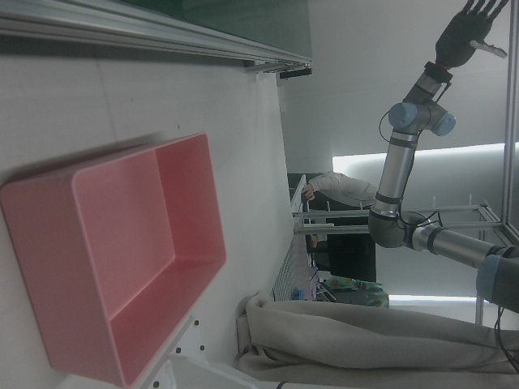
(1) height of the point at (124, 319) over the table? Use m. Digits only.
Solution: 0.019
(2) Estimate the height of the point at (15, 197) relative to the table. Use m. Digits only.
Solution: 0.026
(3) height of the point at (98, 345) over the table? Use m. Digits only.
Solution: 0.080
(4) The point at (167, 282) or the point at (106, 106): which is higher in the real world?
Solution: point at (167, 282)
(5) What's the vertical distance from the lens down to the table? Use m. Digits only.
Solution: 0.354
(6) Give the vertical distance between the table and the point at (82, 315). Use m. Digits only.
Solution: 0.071
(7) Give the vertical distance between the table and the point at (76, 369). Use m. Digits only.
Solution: 0.038
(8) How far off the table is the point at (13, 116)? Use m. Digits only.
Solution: 0.000
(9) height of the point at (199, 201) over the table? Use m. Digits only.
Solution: 0.069
